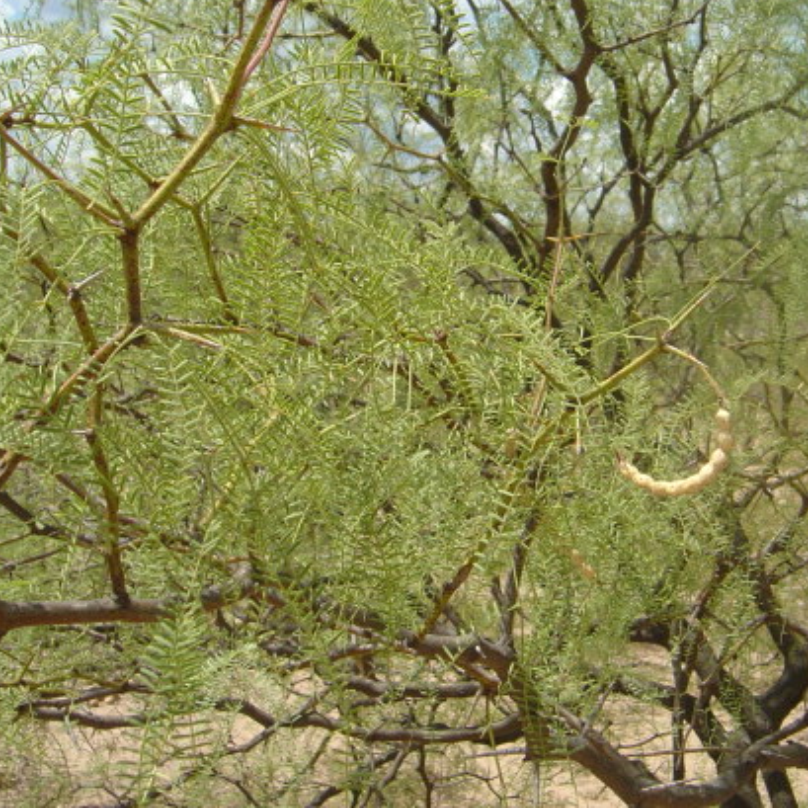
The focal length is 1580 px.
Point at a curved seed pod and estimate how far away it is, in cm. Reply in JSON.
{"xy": [692, 479], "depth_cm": 104.8}
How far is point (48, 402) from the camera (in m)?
1.064
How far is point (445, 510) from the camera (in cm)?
131.3
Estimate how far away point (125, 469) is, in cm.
120.2
